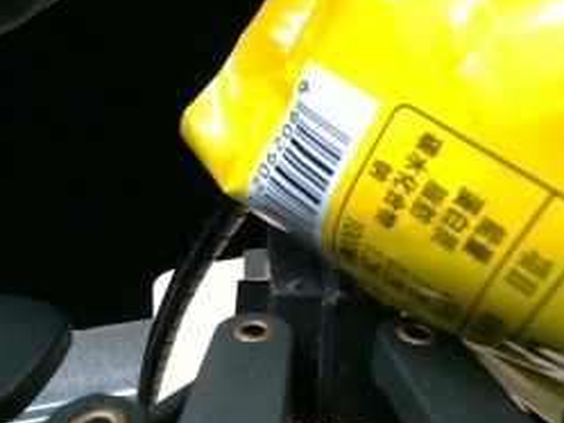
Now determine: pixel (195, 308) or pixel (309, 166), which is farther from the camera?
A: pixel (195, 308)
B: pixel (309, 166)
A
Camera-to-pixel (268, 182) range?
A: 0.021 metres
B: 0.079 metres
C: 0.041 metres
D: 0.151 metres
B
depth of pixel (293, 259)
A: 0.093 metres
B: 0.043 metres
A
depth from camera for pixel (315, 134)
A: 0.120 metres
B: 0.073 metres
B
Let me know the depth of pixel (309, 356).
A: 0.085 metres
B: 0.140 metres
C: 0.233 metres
A
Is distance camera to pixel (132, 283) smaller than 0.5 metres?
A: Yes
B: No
B
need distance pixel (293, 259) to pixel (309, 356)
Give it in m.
0.018 metres.
